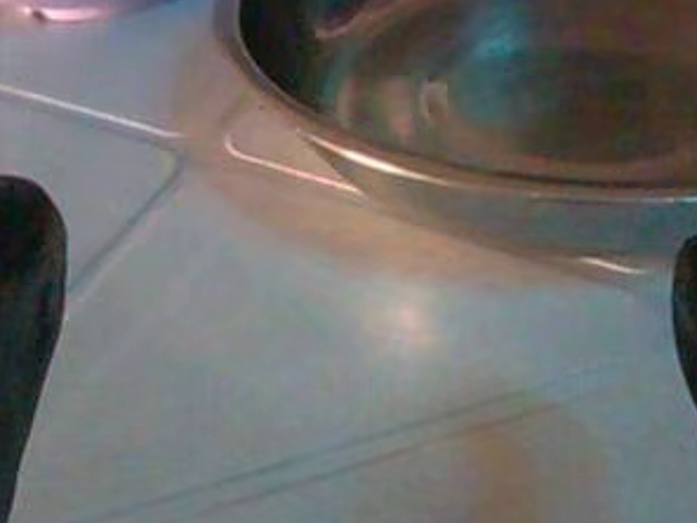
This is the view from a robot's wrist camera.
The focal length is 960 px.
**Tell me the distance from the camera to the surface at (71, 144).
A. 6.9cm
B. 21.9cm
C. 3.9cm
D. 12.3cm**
B

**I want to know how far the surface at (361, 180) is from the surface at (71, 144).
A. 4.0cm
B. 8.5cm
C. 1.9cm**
B

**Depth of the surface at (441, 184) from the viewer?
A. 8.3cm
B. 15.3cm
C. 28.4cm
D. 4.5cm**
B

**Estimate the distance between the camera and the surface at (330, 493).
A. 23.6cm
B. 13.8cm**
B

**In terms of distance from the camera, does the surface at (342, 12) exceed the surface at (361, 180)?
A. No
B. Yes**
B

